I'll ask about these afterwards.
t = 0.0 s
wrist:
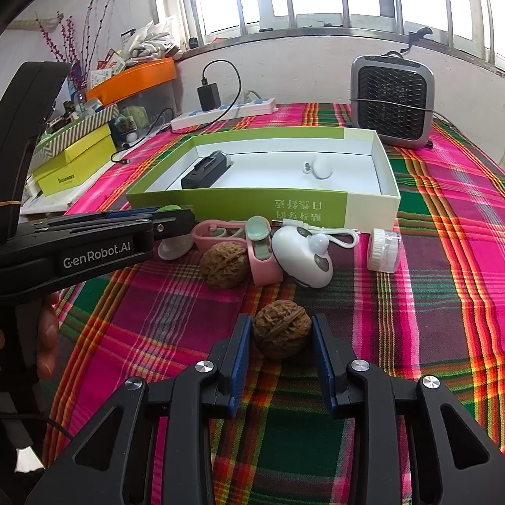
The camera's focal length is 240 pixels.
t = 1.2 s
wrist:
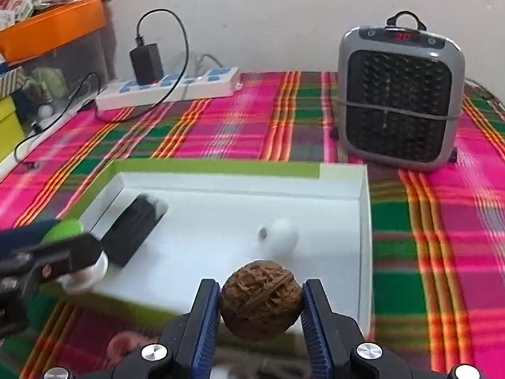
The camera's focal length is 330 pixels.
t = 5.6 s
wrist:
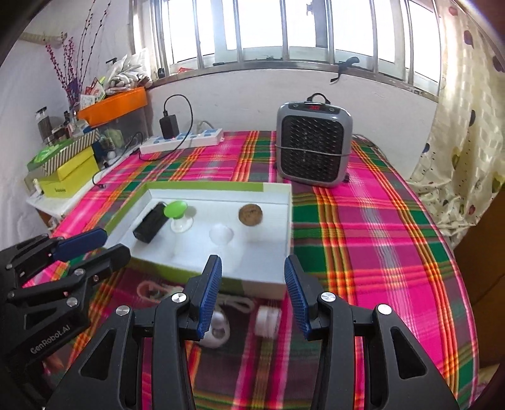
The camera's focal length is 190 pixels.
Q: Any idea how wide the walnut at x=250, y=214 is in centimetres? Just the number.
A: 3.0
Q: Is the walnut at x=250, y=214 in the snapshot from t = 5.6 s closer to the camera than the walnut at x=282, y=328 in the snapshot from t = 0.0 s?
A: no
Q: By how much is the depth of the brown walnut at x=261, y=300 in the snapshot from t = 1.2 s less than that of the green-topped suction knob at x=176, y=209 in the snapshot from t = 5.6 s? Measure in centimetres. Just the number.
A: 12.9
